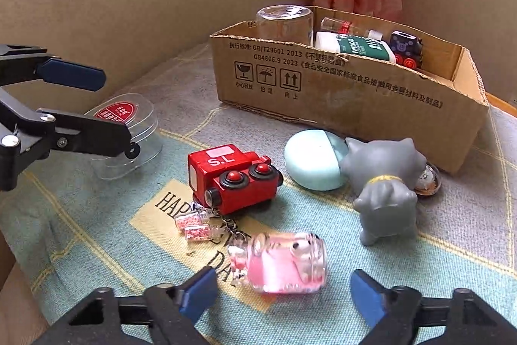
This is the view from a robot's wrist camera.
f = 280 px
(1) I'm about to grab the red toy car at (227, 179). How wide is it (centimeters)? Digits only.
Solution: 5.8
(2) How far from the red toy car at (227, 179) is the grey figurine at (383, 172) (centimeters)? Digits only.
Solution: 9.5
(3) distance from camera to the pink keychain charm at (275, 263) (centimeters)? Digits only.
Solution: 12.9
